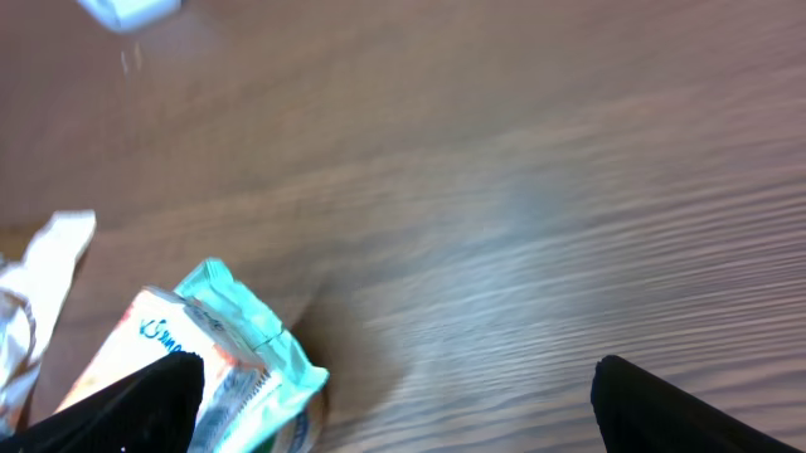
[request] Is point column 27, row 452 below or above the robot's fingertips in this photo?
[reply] below
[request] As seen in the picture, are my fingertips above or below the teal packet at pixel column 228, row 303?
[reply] below
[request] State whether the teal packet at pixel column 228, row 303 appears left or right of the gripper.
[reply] left
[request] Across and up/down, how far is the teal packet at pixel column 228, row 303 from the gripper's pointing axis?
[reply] left 75 mm; down 34 mm
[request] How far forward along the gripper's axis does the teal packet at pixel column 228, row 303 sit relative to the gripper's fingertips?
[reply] approx. 75 mm
